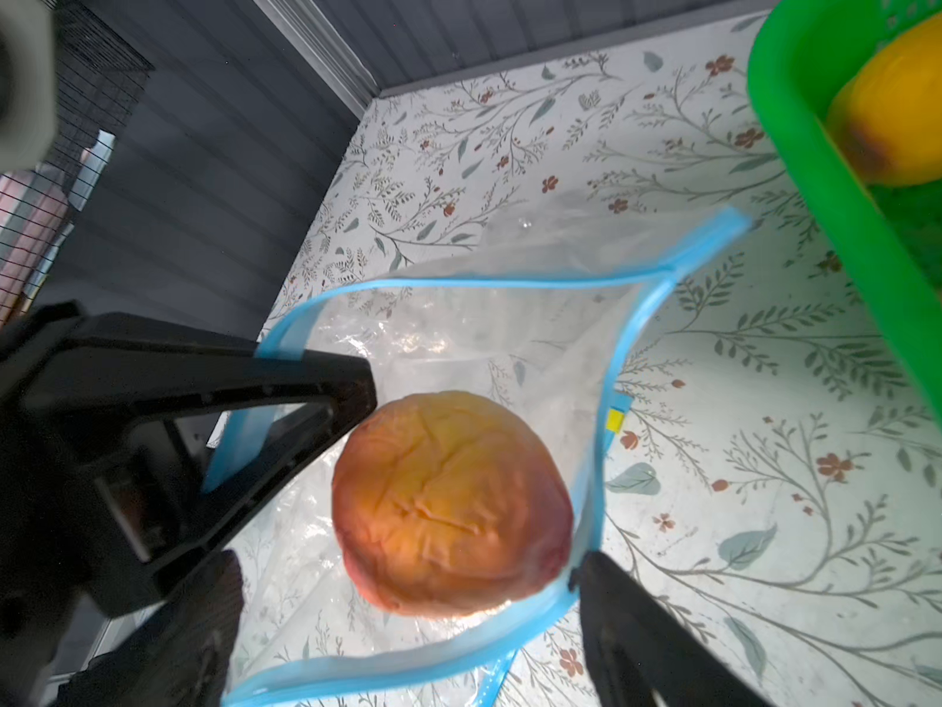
Which appears later when sweeping across the photo from right to left, the green leaf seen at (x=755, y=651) or the peach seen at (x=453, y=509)?
The peach.
Suppose a laser rangefinder on the camera measures both. Which reflection returns sooner, the green leaf or the peach?
The peach.
Scanning the photo from top to bottom, do you reach the green leaf before the peach?
No.
To bring the green leaf toward the peach, should the gripper drag it rightward in the image?
No.
For a time-of-flight sensor at the lens, would the peach or the green leaf return its echo earlier? Answer the peach or the green leaf.
The peach.
